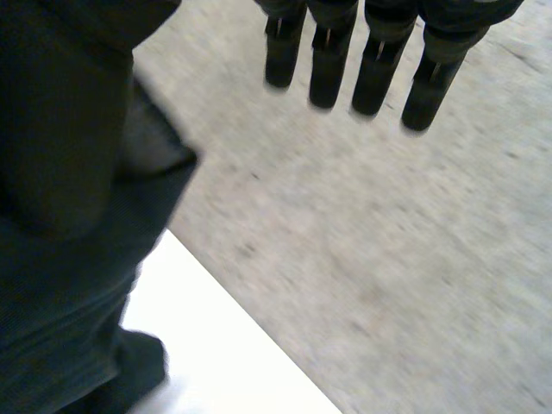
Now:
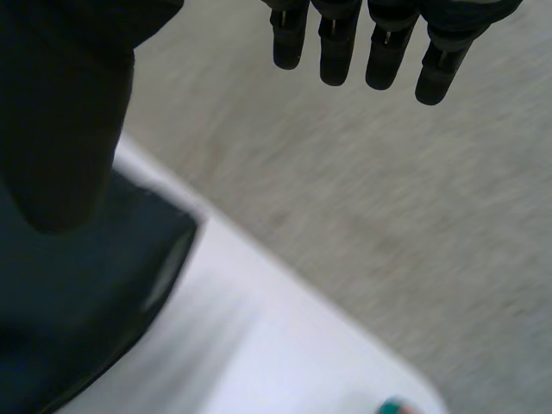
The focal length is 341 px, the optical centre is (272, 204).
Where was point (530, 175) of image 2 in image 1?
[545, 225]
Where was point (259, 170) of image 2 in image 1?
[230, 192]
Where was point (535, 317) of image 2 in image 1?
out of view
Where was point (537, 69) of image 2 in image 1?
[547, 107]
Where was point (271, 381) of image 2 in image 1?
out of view
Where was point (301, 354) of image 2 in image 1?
out of view
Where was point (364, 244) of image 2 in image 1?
[345, 292]
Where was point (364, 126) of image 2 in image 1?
[354, 152]
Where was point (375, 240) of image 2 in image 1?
[359, 288]
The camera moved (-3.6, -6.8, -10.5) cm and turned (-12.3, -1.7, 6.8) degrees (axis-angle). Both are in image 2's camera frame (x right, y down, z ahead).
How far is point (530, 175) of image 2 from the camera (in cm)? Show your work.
Same point in image 1: (545, 225)
Lens distortion: small
Corrected for the turn = (545, 225) rotated by (12.3, 1.7, -6.8) degrees = (564, 116)
Disparity in y = 116 - 175 = -59 px
Pixels from centre = 116 - 204 = -88 px
Depth = (focal length * move down - pixels from centre * move ahead) / disparity = (341 * (-6.8) - (-88) * (-10.5)) / (-59) = (-2318.8 - 924) / (-59) = -3242.8 / (-59) = 55.0 cm
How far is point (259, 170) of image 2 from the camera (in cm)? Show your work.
Same point in image 1: (230, 192)
Lens distortion: small
Corrected for the turn = (230, 192) rotated by (12.3, 1.7, -6.8) degrees = (234, 122)
Disparity in y = 122 - 170 = -48 px
Pixels from centre = 122 - 204 = -82 px
Depth = (focal length * move down - pixels from centre * move ahead) / disparity = (341 * (-6.8) - (-82) * (-10.5)) / (-48) = (-2318.8 - 861) / (-48) = -3179.8 / (-48) = 66.2 cm
